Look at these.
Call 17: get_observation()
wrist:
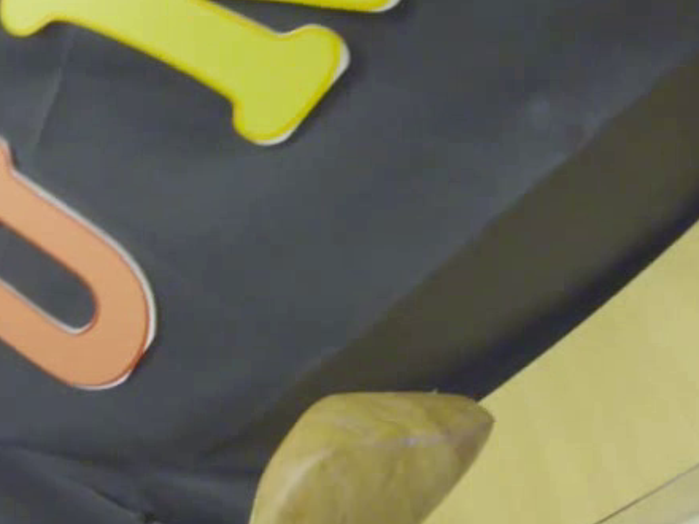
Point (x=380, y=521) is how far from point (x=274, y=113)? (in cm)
38.4 cm

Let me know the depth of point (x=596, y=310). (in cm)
51.9 cm

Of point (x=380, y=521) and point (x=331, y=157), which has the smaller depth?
Point (x=380, y=521)

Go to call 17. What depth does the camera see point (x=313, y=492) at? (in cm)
7.4 cm

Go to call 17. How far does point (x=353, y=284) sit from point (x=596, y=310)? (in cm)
26.3 cm

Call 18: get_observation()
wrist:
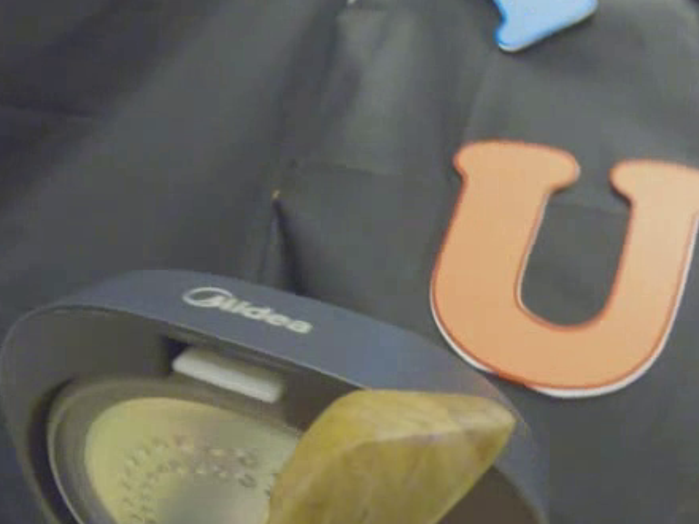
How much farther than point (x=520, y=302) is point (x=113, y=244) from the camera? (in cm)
18.3 cm

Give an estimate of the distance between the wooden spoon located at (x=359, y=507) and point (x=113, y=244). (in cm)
77.8 cm

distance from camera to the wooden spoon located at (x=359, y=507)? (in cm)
7.7 cm

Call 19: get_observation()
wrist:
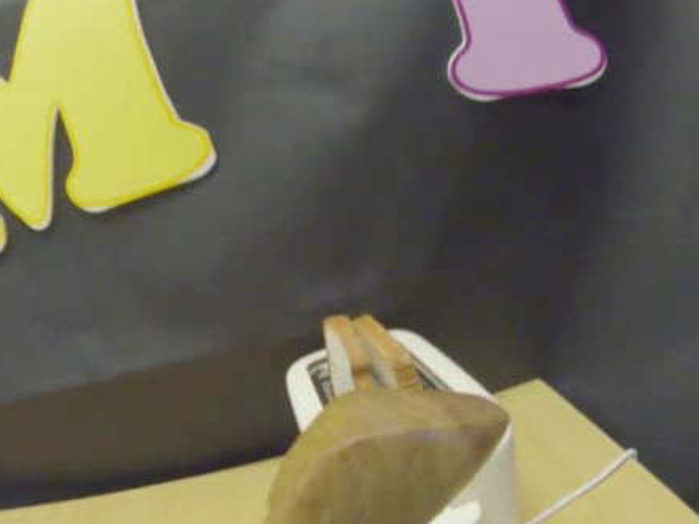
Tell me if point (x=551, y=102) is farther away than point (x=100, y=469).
No

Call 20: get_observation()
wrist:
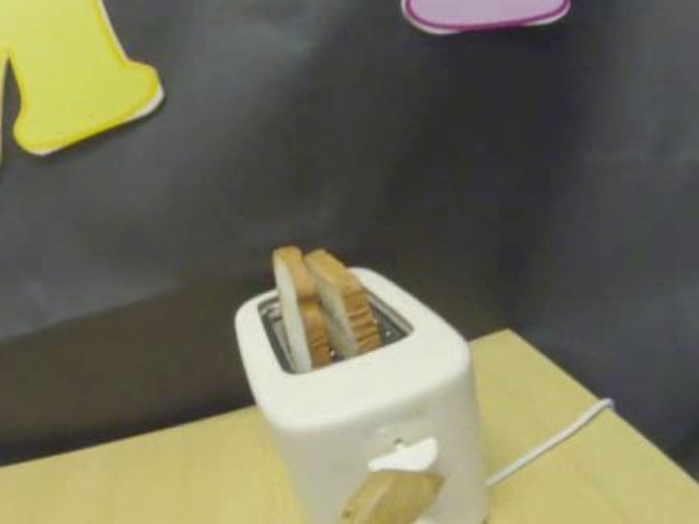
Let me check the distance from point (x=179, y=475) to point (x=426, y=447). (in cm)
28.8 cm

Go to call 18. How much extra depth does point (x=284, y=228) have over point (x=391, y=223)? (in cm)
13.7 cm

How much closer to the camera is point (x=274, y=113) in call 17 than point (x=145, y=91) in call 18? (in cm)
40.9 cm

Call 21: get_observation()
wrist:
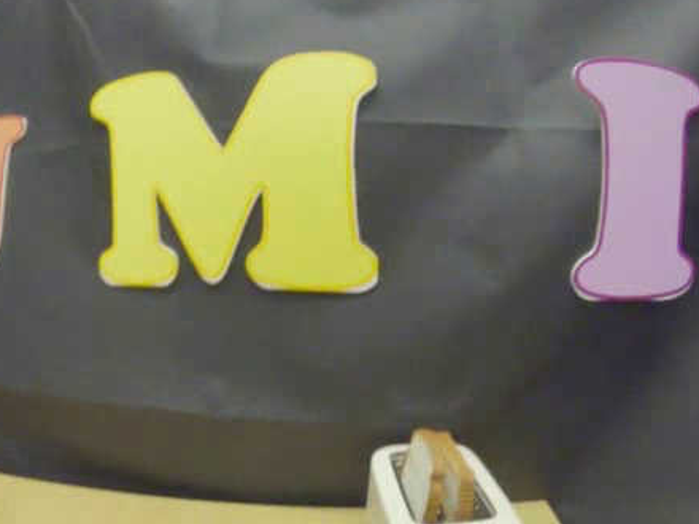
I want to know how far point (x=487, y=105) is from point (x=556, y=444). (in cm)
46.3 cm

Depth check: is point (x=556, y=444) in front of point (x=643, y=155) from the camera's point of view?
No

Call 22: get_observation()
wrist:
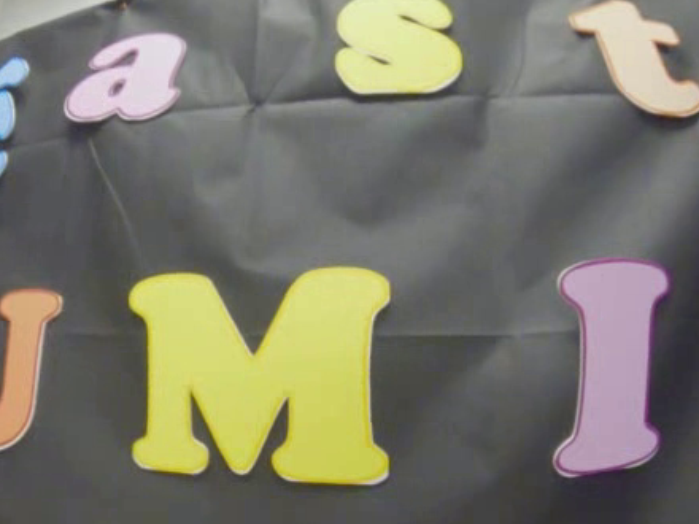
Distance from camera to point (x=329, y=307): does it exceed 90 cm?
No

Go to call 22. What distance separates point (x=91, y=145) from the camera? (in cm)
80.1 cm

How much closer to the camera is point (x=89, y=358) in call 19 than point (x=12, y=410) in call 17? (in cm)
21.8 cm

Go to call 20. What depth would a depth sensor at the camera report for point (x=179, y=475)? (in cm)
42.6 cm

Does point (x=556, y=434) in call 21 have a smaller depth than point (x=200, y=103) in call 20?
No

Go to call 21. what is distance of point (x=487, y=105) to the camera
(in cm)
54.7 cm

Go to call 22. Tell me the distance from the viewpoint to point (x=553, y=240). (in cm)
66.2 cm

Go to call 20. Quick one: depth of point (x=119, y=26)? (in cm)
38.4 cm

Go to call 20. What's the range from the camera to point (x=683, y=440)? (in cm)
48.5 cm

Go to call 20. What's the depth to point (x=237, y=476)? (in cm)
41.2 cm

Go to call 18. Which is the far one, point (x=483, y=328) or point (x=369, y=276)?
Point (x=369, y=276)

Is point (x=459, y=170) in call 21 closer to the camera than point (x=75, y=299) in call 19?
No

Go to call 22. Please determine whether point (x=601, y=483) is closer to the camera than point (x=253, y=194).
Yes

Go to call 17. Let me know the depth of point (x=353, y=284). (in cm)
50.3 cm

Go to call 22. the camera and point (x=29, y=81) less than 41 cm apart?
No

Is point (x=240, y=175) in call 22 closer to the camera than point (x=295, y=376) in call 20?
No

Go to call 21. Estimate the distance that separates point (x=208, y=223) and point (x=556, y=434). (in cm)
51.0 cm

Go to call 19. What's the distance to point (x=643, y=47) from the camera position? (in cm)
42.3 cm

